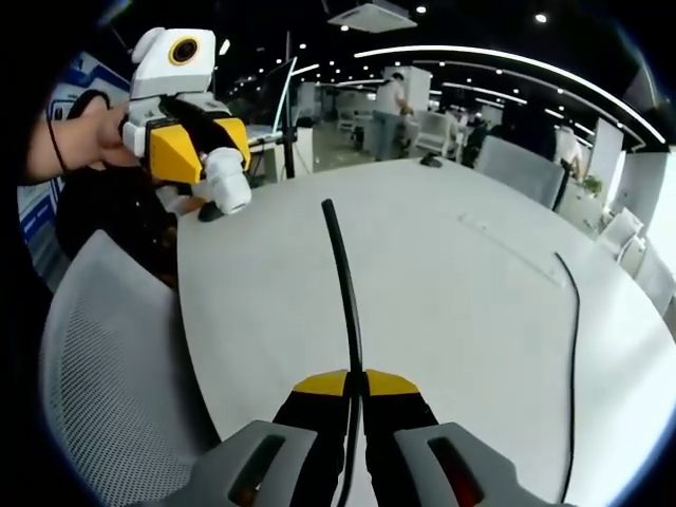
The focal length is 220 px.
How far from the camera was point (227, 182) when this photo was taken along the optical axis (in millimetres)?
90

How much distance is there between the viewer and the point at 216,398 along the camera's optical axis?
0.17 meters

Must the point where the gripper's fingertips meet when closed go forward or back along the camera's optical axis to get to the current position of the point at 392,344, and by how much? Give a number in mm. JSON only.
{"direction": "forward", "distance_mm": 111}

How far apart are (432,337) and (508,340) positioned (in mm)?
116

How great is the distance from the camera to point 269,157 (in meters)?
1.82

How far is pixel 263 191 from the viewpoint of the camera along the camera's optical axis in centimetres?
56.4

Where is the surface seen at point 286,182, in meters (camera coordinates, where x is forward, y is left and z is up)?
(0.622, 0.184, 0.241)

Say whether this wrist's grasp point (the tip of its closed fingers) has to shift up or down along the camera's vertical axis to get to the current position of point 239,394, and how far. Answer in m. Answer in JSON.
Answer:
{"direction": "down", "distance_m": 0.072}

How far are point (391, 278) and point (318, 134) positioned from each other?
5.07 metres

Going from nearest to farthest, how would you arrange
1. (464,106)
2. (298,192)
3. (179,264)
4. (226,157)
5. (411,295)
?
(226,157) < (411,295) < (179,264) < (298,192) < (464,106)

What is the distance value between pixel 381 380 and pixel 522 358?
0.25 metres

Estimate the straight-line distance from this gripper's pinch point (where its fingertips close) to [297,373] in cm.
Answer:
11.1

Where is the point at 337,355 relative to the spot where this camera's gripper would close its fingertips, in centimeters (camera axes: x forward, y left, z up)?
(9.9, 1.5, -3.7)

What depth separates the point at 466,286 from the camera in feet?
1.01

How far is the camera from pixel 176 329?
0.792 feet

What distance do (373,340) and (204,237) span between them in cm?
38.5

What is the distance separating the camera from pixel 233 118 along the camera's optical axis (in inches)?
4.48

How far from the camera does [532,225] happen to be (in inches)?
20.04

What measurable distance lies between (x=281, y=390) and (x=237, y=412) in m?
0.05

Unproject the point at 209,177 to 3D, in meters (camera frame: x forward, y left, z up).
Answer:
(0.088, 0.067, 0.041)

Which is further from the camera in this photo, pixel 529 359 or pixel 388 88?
pixel 388 88

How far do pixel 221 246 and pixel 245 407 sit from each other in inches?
11.66

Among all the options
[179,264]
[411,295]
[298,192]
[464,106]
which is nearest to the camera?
[411,295]

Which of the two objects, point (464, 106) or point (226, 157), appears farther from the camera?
point (464, 106)

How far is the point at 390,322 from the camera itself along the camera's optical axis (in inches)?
10.23

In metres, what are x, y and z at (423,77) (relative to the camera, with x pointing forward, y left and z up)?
(3.610, -1.721, 4.264)

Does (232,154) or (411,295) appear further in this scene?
(411,295)
